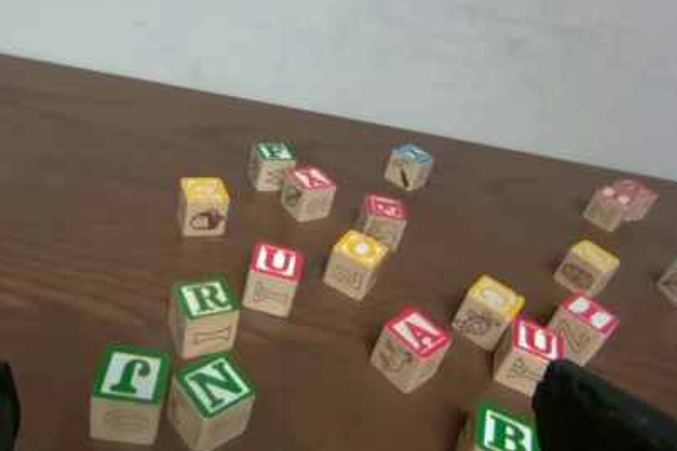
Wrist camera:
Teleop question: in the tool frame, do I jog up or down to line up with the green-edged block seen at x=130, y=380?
down
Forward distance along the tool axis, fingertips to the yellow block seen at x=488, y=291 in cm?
approx. 22.0 cm
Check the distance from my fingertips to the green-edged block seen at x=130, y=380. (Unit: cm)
approx. 17.1 cm
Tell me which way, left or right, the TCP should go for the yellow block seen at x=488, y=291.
right
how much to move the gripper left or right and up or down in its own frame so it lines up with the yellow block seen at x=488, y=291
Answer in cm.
right by 14.0 cm; down by 13.7 cm
